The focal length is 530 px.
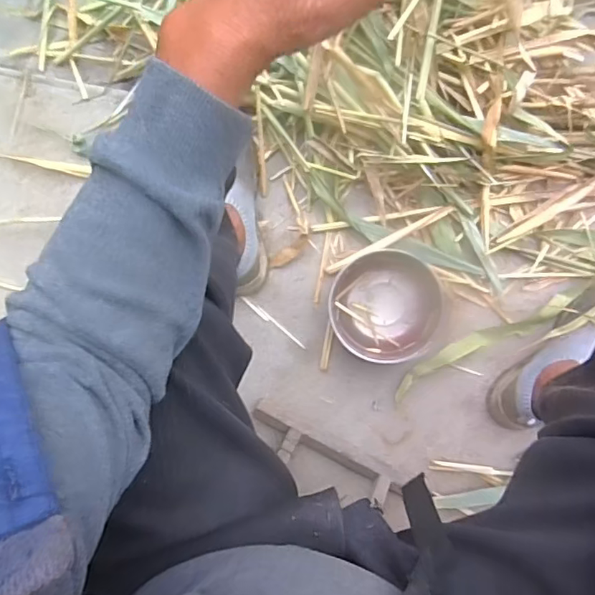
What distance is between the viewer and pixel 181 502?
0.436m

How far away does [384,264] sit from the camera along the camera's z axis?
78.7 cm

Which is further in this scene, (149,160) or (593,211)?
(593,211)

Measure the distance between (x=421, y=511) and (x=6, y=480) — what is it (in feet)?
1.337

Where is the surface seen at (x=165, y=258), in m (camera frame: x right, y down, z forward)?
(-0.076, -0.023, 0.304)

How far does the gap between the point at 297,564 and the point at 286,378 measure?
0.493m

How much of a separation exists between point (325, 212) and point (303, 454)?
1.258 ft

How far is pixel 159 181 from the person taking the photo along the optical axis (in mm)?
273

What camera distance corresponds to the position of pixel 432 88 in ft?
2.462

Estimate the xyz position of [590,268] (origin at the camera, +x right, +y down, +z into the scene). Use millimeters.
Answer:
(427, -42, 770)

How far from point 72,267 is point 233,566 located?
0.237m

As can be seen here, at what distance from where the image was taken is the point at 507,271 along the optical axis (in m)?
0.786

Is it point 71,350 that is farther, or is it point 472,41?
point 472,41

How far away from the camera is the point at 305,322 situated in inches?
33.40

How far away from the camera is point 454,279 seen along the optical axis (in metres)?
0.791

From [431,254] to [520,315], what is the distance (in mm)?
158

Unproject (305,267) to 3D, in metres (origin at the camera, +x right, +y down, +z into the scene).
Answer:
(0.012, -0.048, 0.844)

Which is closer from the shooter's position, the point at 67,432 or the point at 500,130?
the point at 67,432

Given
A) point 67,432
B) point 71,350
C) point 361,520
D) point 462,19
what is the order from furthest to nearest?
point 462,19
point 361,520
point 71,350
point 67,432

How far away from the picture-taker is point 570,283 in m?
0.782

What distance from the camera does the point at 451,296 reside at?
0.792m

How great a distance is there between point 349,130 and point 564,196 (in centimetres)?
32.0

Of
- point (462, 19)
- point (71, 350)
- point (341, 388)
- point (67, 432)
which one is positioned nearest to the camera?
point (67, 432)
